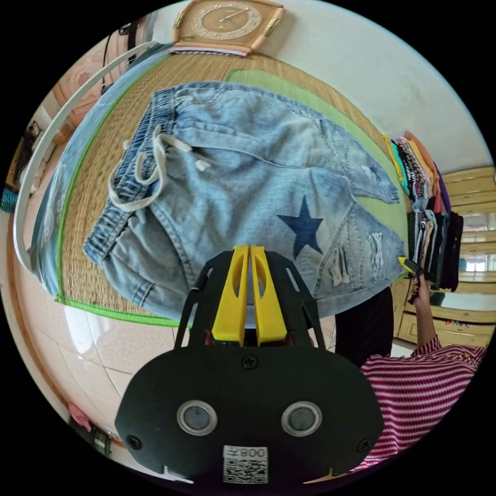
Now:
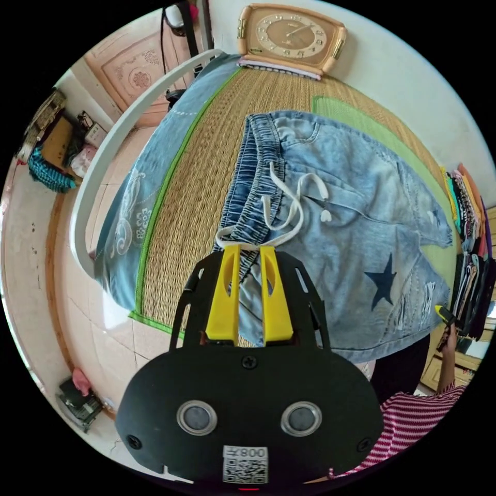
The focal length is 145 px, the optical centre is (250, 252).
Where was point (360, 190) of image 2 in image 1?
[258, 137]
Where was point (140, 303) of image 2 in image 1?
[61, 284]
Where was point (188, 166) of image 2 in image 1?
[96, 148]
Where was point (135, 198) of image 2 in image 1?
[57, 188]
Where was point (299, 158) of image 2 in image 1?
[192, 117]
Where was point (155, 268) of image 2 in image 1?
[68, 246]
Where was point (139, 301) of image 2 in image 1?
[60, 283]
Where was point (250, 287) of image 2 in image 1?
[126, 240]
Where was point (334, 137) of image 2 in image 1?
[237, 97]
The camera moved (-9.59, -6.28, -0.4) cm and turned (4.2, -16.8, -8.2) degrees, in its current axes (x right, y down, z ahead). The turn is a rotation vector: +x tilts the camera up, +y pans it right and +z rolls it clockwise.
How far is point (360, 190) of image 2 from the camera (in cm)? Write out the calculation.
In image 1: (258, 137)
Lens distortion: too large to triangulate
Depth by eye ≈ 20.5 cm
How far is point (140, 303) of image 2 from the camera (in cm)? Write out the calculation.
In image 1: (61, 284)
Lens distortion: too large to triangulate
Depth by eye ≈ 19.4 cm
